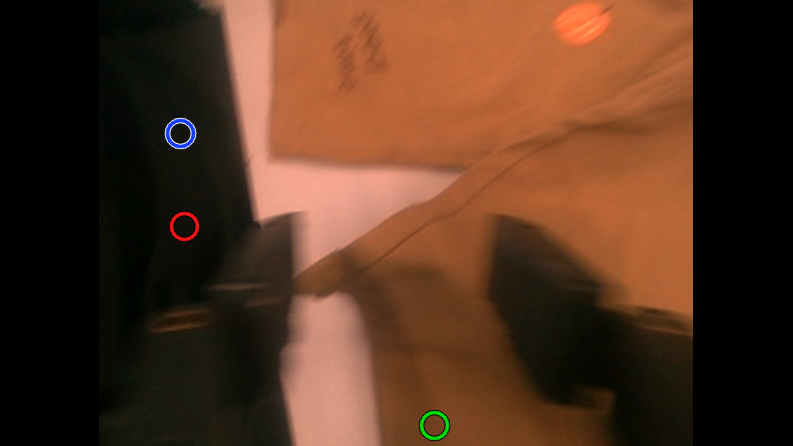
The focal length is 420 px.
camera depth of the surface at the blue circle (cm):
21.8
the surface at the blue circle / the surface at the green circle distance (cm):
19.2
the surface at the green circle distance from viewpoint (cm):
16.1
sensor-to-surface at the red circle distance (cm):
19.7
